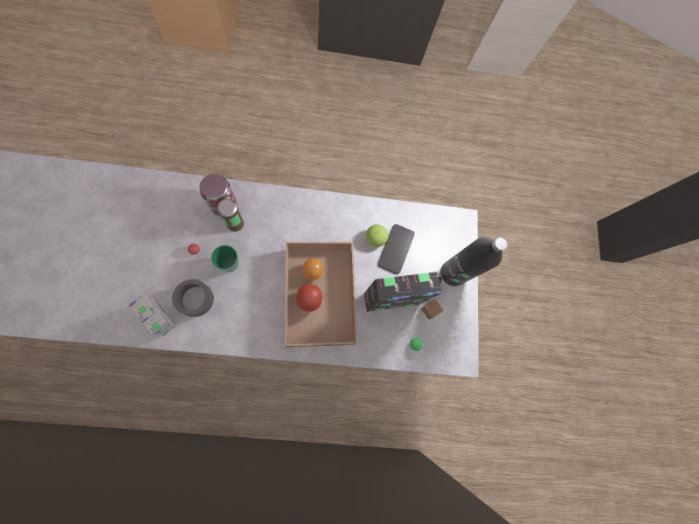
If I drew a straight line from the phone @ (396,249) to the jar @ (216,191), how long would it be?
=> 56.9 centimetres
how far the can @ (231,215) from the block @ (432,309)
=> 64.7 centimetres
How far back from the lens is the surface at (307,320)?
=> 112.0 centimetres
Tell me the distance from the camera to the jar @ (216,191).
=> 105.9 centimetres
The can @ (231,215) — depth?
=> 104.7 centimetres
